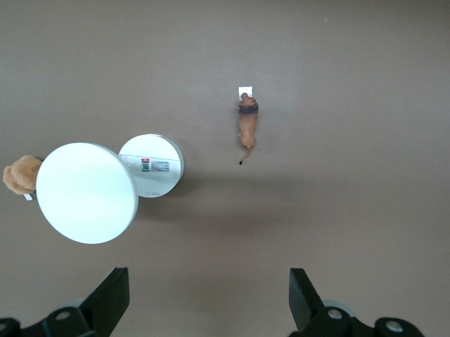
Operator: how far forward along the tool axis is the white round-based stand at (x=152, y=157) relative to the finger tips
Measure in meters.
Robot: Around 0.343 meters
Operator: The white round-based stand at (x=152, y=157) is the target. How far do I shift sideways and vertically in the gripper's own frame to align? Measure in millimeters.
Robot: 128 millimeters left and 58 millimeters up
